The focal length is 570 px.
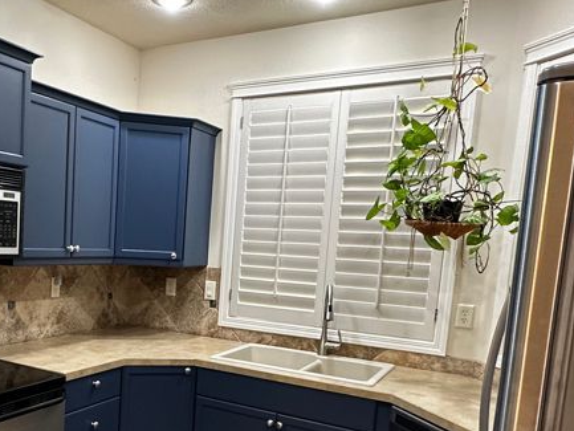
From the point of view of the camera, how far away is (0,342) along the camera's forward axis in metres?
2.65

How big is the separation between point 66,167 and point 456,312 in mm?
2033

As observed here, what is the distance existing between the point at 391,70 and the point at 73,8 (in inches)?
66.8

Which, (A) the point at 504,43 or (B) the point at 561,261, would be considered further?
(A) the point at 504,43

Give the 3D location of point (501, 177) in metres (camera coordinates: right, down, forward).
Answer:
(0.89, -0.13, 2.89)

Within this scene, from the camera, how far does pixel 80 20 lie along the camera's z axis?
3.27m

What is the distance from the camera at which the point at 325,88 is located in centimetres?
330

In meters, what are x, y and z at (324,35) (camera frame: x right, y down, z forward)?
(0.13, -0.91, 3.35)

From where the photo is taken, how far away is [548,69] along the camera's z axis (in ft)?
2.84

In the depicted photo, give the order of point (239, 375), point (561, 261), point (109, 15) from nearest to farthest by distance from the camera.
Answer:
point (561, 261) < point (239, 375) < point (109, 15)

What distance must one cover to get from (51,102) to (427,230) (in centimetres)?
176

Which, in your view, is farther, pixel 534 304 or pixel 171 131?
pixel 171 131

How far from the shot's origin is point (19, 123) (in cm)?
232

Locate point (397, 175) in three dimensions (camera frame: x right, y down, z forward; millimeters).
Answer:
(457, -148, 2909)

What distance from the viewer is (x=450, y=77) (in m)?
3.08

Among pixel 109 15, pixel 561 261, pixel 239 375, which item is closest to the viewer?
pixel 561 261

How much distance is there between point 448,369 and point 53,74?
256cm

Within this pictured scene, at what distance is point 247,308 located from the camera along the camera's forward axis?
338 cm

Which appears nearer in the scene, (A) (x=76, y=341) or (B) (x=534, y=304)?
(B) (x=534, y=304)

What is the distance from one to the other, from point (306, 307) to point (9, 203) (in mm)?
1715

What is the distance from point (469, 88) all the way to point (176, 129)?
144 cm

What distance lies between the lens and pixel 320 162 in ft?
10.8

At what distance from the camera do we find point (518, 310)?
0.85 metres
